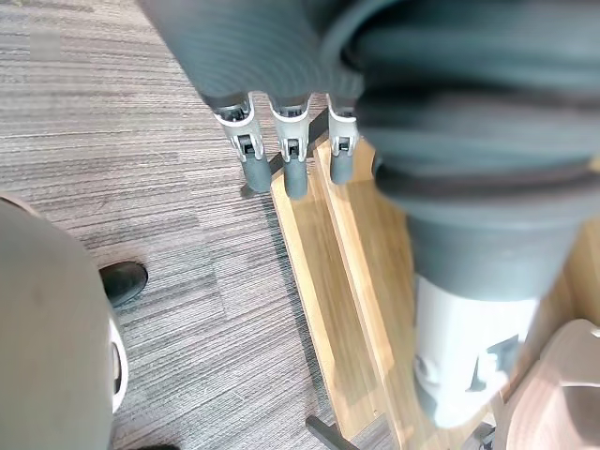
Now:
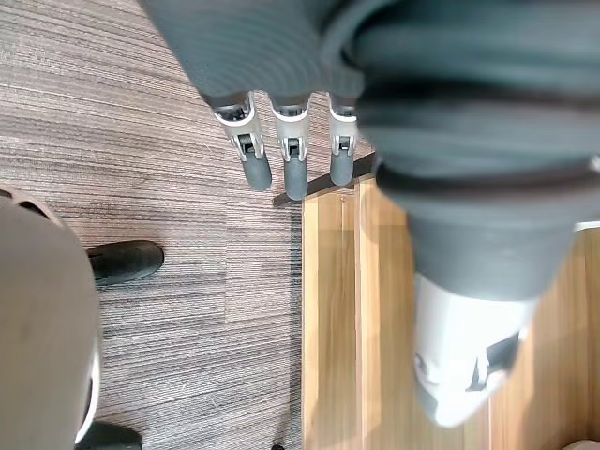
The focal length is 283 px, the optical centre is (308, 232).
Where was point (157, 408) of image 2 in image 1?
[186, 417]
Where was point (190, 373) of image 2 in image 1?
[208, 376]
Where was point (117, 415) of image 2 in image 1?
[149, 436]
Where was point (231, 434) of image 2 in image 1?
[264, 420]
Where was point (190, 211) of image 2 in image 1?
[160, 223]
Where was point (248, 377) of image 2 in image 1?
[265, 364]
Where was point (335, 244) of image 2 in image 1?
[311, 216]
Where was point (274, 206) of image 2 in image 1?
[243, 197]
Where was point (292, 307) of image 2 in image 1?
[288, 289]
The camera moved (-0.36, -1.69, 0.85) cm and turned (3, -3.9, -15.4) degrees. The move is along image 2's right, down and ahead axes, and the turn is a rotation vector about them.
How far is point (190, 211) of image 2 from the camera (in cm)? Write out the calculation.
Same point in image 1: (160, 223)
Lens distortion: small
Corrected for the turn = (160, 223) rotated by (-3, 3.9, 15.4) degrees = (189, 203)
Parallax in y = 203 - 211 = -8 px, too small to triangulate
Estimated depth ≈ 53.1 cm
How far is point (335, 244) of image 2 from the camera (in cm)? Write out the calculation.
Same point in image 1: (311, 216)
Lens distortion: small
Corrected for the turn = (311, 216) rotated by (-3, 3.9, 15.4) degrees = (332, 235)
Parallax in y = 235 - 244 = -9 px, too small to triangulate
Estimated depth ≈ 55.7 cm
